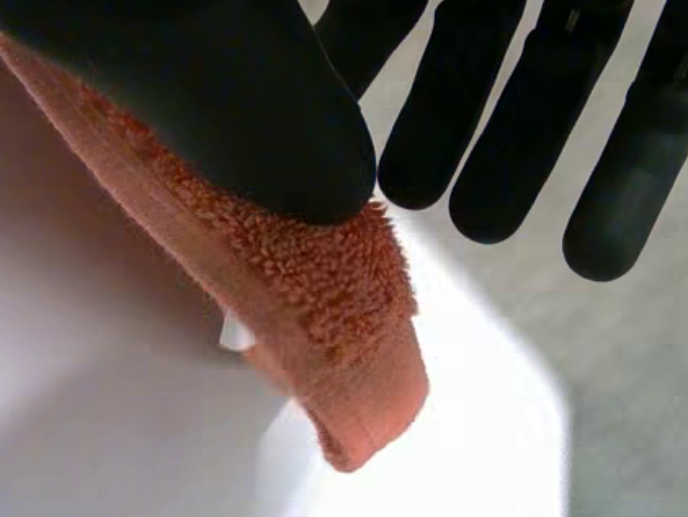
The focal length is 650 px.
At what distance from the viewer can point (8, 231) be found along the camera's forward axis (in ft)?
0.902

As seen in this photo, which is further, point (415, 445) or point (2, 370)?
point (415, 445)

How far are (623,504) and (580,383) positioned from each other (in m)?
0.143

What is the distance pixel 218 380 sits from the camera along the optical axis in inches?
11.79

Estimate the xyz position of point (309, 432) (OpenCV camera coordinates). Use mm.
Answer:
(-16, 85, 318)

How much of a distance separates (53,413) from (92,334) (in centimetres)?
4.1

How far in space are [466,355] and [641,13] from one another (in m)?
0.310

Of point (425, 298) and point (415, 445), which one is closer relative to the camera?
point (415, 445)

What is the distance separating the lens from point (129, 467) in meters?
0.241

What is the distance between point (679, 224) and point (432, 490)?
1.118 feet

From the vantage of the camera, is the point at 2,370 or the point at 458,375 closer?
the point at 2,370

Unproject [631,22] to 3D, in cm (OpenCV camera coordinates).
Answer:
(23.4, -19.2, 50.2)

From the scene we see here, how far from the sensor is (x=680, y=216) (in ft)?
1.748

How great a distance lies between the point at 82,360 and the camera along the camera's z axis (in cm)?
25.8

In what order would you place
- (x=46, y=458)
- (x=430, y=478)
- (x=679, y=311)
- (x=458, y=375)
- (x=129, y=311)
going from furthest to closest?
(x=679, y=311), (x=458, y=375), (x=430, y=478), (x=129, y=311), (x=46, y=458)

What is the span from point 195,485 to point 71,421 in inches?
2.05

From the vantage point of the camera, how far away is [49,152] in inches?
12.69

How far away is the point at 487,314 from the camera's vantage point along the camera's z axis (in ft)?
1.984

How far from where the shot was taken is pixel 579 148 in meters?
0.545

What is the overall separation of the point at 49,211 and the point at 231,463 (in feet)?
0.450

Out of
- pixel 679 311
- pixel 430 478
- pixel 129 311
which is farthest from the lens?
pixel 679 311

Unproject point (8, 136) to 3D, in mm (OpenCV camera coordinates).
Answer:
(-153, -56, 311)

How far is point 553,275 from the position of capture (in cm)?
58.6
